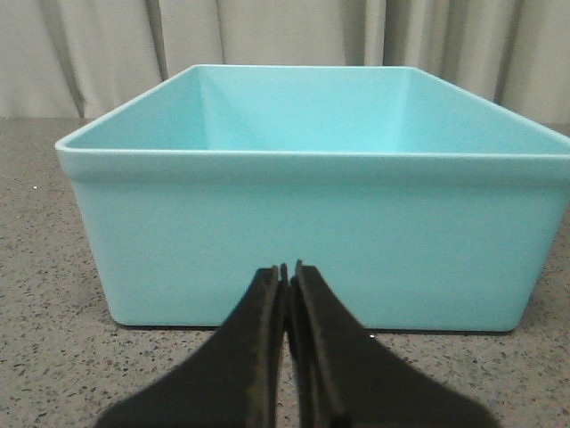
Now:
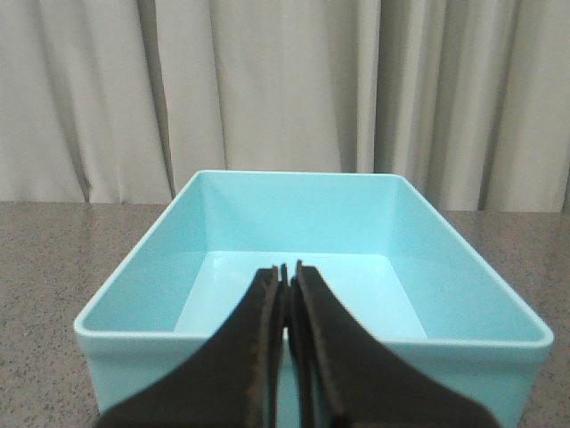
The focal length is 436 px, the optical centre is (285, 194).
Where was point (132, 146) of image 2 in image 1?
[125, 55]
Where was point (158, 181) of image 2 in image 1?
hidden
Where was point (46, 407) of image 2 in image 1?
[39, 272]
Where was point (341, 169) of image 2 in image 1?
hidden
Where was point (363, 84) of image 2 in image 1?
out of view
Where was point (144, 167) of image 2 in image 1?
[139, 78]
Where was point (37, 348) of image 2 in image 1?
[30, 227]
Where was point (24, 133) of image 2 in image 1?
[11, 41]
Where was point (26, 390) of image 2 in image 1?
[17, 259]
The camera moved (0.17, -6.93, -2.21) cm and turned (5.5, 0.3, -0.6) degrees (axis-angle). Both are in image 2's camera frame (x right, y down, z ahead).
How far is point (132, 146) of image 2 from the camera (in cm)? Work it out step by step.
Match in image 1: (125, 55)
Lens distortion: small
Without the rotation = (125, 55) rotated by (-5.5, -0.3, 0.6) degrees = (128, 98)
Parallax in y = 98 - 146 = -48 px
Pixels from centre = 98 - 194 = -96 px
Depth = (focal length · move down - pixels from centre · move ahead) / parallax = (436 · (-6.93) - (-96) · (-2.21)) / (-48) = (-3021.48 - 212.16) / (-48) = -3233.64 / (-48) = 67.4 cm
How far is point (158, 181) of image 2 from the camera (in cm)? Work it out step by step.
Match in image 1: hidden, so can't triangulate
Depth by eye ≈ 70.1 cm
